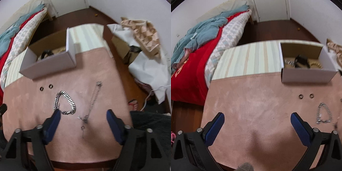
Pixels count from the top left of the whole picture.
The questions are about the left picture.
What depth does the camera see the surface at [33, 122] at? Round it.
8 inches
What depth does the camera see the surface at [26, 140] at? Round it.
2 inches
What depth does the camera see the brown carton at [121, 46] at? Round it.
23 inches
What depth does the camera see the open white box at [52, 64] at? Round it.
8 inches
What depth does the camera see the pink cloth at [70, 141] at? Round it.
7 inches
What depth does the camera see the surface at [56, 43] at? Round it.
10 inches
